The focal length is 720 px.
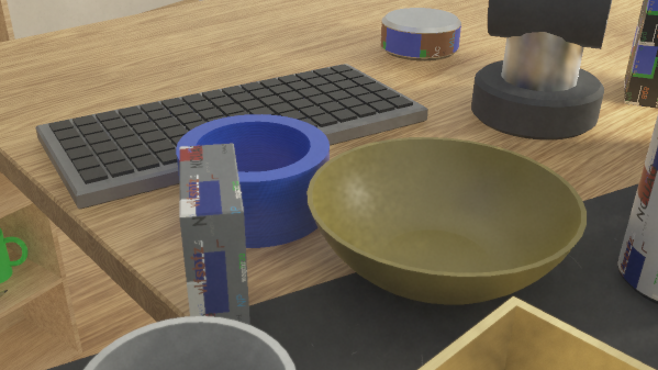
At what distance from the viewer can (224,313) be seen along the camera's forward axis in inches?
13.26

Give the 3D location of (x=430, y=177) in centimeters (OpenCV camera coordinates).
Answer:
(6.7, -0.5, 47.9)

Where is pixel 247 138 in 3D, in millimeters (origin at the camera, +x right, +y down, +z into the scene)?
(-58, -33, 512)

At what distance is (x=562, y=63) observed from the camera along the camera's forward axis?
0.586 m

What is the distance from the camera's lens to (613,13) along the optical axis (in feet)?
3.036

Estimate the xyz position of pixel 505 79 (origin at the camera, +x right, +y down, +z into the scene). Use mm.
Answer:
(150, -89, 616)

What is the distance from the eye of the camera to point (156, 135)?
557 mm

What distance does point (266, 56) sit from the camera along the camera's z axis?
30.39 inches

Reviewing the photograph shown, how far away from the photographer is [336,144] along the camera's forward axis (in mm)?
586

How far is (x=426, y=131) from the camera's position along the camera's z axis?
610 mm

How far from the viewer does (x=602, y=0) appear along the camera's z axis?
1.774 feet

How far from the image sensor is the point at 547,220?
43.0cm
